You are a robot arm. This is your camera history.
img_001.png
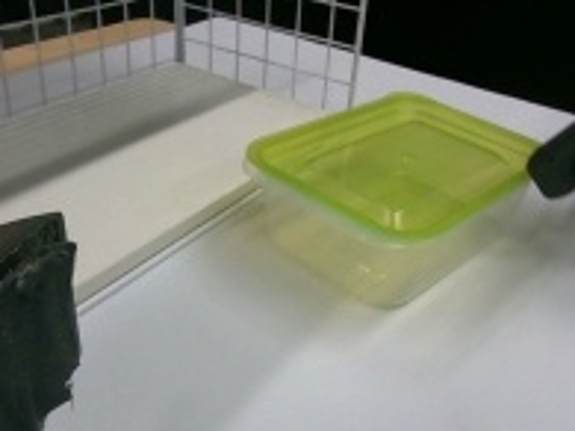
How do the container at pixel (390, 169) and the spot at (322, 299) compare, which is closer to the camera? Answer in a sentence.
For the container at pixel (390, 169) versus the spot at (322, 299), closer to the camera is the spot at (322, 299).

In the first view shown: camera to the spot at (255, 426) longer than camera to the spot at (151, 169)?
no

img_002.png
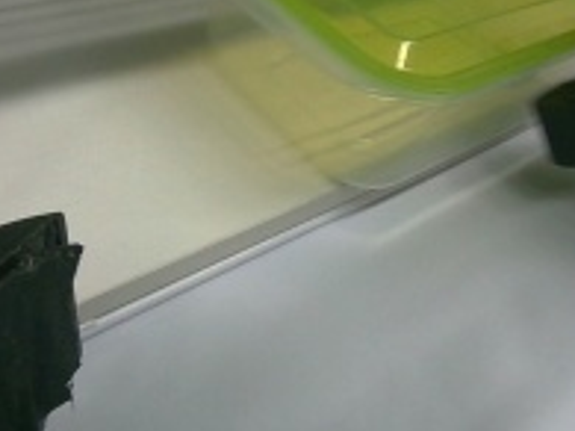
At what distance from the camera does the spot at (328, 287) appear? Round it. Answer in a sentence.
From the lens, the spot at (328, 287) is about 19 cm away.

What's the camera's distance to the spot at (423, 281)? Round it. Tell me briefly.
The spot at (423, 281) is at a depth of 20 cm.

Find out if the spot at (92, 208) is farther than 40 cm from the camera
no

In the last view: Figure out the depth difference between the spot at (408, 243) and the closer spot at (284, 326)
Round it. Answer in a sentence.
Compared with the spot at (284, 326), the spot at (408, 243) is farther from the lens by 3 cm.

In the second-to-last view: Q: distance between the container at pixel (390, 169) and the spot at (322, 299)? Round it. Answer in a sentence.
From the container at pixel (390, 169) to the spot at (322, 299) it is 9 cm.

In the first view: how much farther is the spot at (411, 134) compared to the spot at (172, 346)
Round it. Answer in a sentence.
With the spot at (172, 346) set to zero depth, the spot at (411, 134) sits at 11 cm.

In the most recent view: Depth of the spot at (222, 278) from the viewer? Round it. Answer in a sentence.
The distance between the lens and the spot at (222, 278) is 18 cm.

